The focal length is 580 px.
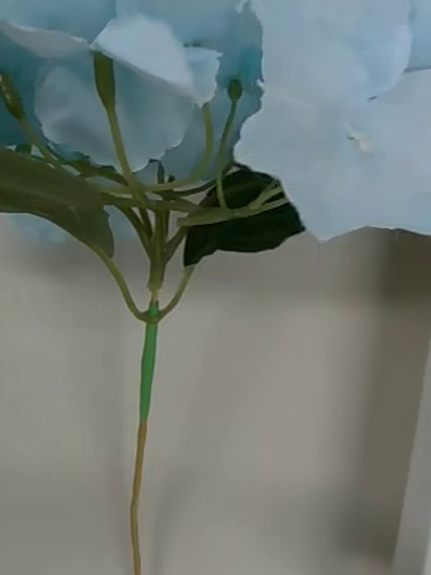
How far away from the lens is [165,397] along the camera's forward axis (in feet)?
0.760

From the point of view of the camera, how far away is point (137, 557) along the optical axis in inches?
9.90

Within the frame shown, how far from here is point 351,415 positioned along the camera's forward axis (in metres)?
0.228

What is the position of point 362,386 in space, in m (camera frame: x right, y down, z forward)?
(0.057, 0.038, 0.224)

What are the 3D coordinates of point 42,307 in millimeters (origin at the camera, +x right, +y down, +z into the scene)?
(-67, 8, 226)

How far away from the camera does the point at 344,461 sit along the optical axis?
0.233m

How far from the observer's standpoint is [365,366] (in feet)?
0.729

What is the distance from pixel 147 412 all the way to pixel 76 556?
7.9cm

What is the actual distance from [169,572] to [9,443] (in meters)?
0.089

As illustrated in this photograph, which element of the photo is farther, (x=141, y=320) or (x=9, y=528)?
(x=9, y=528)

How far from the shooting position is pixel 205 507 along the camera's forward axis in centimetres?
24.3

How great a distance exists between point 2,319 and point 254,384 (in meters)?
0.102

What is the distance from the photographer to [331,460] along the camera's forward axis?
23.3cm

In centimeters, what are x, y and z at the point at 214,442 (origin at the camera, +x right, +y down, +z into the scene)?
(-0.1, 6.3, 23.5)

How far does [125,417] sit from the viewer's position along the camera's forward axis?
235 mm

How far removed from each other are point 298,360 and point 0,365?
11.8 cm

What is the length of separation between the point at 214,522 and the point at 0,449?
9.5cm

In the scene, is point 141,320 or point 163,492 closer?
point 141,320

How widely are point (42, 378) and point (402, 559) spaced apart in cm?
15.4

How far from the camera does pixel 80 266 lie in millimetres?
220

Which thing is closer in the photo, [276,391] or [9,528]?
[276,391]
